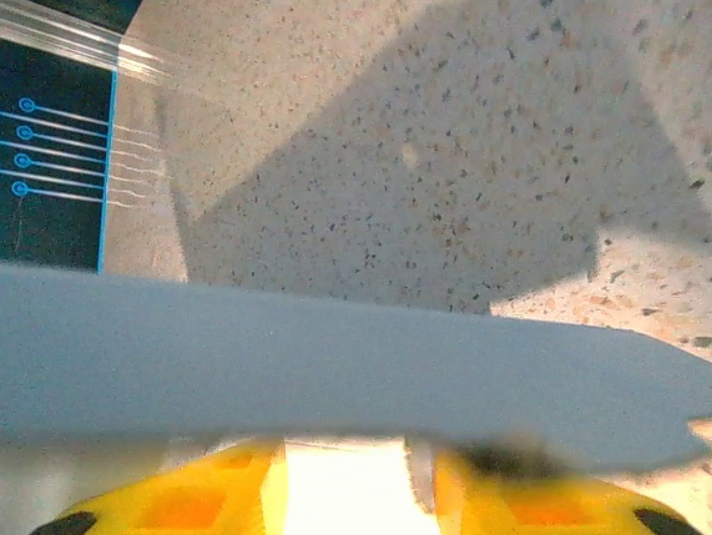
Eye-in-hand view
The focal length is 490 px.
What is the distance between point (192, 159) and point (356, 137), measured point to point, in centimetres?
About 20.0 centimetres apart.
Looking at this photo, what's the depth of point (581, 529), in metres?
Roughly 0.058 metres from the viewpoint.
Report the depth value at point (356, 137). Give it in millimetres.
Its depth is about 198 millimetres.
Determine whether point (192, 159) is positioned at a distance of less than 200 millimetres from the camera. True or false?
false
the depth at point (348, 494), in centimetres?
Looks like 18.0 centimetres.
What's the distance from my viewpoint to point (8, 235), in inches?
Approximately 24.1 inches.
